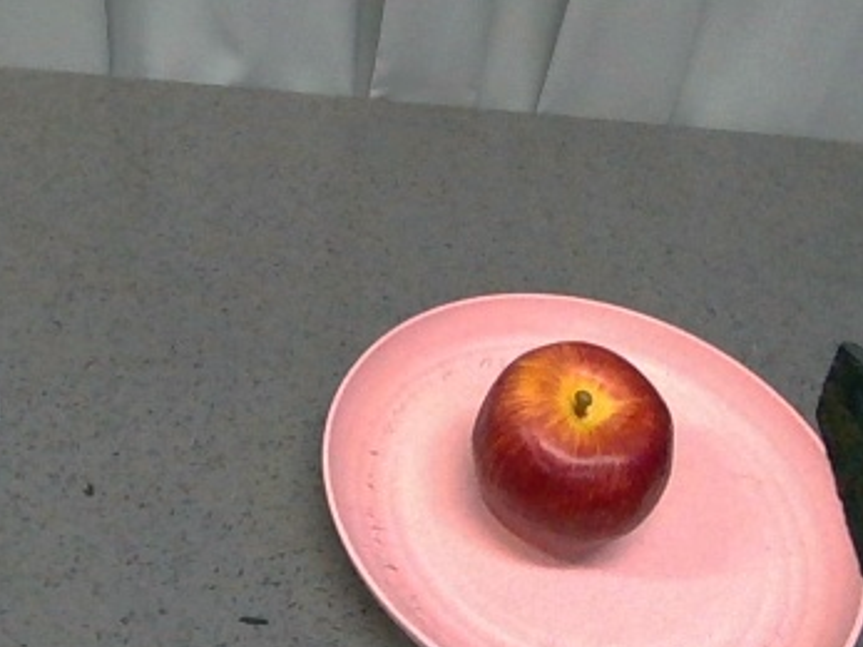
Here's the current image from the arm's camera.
Operator: From the fingertips, how would one move along the gripper's axes to arrive at the apple @ (570, 426)? (in m)
Robot: Right: 0.092 metres / down: 0.202 metres / forward: 0.206 metres.
Operator: Looking at this frame, how far are the fingertips from the plate @ (715, 618)? (in m)
Robot: Approximately 0.359 metres.
